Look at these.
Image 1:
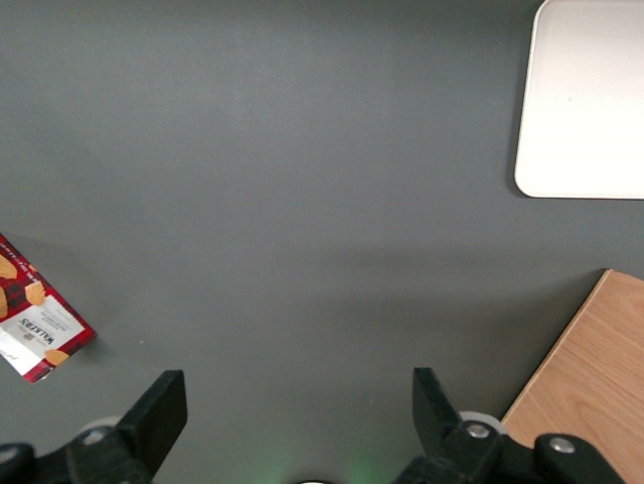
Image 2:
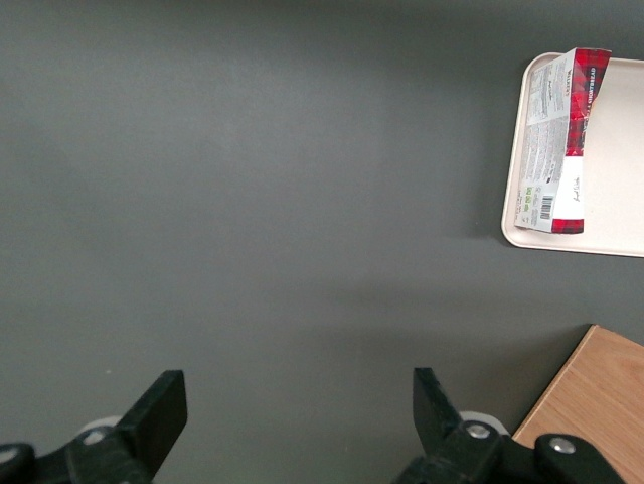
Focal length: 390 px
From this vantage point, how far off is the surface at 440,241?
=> 22.4 inches.
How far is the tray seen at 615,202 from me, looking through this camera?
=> 22.0 inches.
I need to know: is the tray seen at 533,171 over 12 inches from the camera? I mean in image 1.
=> Yep.
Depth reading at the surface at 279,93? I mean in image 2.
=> 21.0 inches.
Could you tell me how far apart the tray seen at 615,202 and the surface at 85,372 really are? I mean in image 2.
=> 32.7 inches.
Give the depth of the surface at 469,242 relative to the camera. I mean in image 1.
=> 23.2 inches.
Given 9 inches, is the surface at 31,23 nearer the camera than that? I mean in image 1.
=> Nope.
